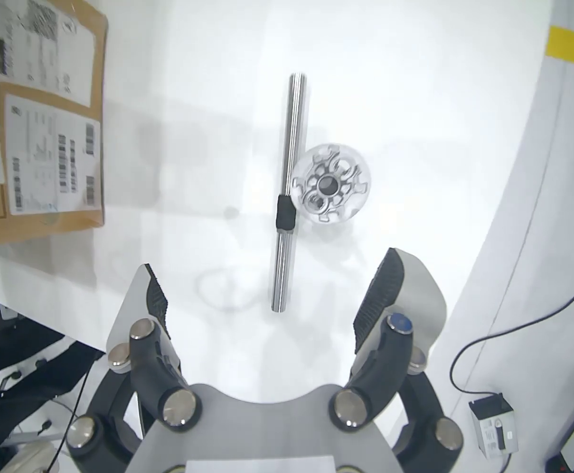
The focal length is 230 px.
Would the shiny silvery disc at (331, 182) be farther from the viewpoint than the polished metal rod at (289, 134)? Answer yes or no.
No
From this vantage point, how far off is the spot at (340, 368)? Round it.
26 cm
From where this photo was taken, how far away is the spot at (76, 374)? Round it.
72 cm
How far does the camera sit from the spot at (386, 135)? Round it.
21 cm
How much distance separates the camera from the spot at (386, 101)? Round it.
20 cm
